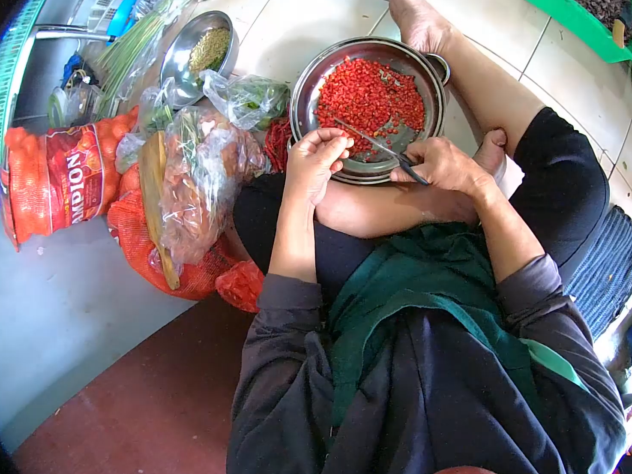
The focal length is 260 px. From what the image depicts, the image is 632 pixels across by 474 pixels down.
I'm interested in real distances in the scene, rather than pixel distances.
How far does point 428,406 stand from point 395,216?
0.321 m

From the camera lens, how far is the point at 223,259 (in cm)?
59.2

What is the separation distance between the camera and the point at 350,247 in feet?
1.424

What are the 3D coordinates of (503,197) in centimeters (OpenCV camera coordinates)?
(23.5, -5.2, 26.8)

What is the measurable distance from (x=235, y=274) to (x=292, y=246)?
0.945 feet

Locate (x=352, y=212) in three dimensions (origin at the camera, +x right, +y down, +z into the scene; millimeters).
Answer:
(58, -40, 421)

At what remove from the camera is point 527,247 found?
0.819 feet

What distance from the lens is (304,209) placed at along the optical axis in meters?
0.356

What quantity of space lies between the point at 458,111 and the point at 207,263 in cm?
61.9

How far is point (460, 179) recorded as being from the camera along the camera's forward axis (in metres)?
0.286

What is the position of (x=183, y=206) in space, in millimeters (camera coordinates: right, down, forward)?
(-240, -55, 430)

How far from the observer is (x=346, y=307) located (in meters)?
0.376

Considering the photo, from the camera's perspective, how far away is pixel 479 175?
27.6cm

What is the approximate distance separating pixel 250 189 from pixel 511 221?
0.455 meters

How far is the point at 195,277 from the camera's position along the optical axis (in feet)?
1.879

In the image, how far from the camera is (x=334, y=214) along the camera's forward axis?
421 mm
